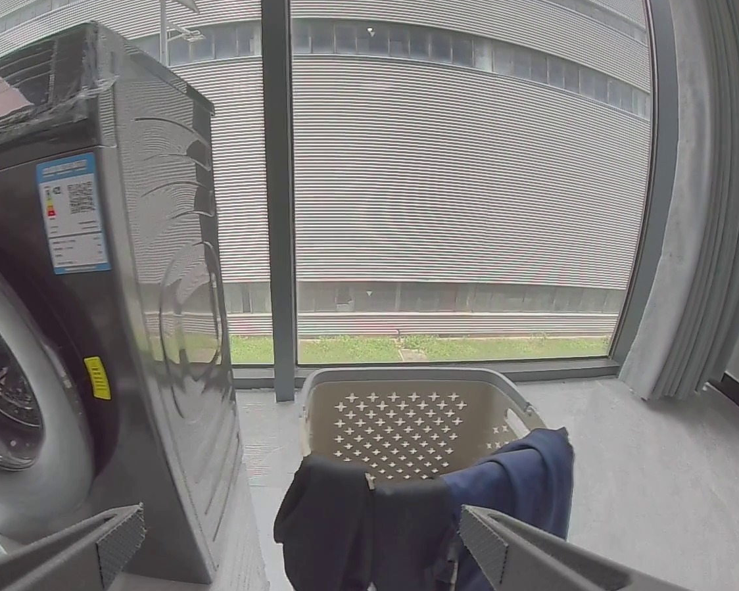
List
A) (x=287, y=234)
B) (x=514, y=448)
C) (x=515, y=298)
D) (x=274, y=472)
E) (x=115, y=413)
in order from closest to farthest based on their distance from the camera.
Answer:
(x=115, y=413) < (x=514, y=448) < (x=274, y=472) < (x=287, y=234) < (x=515, y=298)

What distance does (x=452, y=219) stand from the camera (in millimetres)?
1161

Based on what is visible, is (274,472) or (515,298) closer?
(274,472)

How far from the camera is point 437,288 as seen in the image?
4.039 feet

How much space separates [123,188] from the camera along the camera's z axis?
0.877ft

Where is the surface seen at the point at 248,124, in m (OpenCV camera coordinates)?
(-0.330, -0.508, 0.910)

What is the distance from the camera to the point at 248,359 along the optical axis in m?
1.162

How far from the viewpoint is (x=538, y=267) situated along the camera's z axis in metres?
1.285

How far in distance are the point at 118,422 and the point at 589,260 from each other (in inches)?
62.46

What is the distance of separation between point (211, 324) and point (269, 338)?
603 millimetres

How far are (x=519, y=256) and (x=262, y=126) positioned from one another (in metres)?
0.973

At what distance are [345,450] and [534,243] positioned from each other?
101.7 centimetres

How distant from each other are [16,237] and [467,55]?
4.069ft

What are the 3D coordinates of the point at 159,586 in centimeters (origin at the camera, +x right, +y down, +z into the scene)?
(-37.0, 54.6, 41.9)

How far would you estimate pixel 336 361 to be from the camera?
1233 mm

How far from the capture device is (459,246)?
119.6cm

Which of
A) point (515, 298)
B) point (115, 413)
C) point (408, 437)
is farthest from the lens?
point (515, 298)

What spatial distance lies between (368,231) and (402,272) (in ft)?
0.600

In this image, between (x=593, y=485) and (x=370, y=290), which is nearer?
(x=593, y=485)

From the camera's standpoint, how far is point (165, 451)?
33.8 centimetres

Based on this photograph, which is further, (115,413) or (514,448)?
(514,448)

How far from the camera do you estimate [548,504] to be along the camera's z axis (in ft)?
1.276

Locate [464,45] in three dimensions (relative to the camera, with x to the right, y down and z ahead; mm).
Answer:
(331, -795, 984)
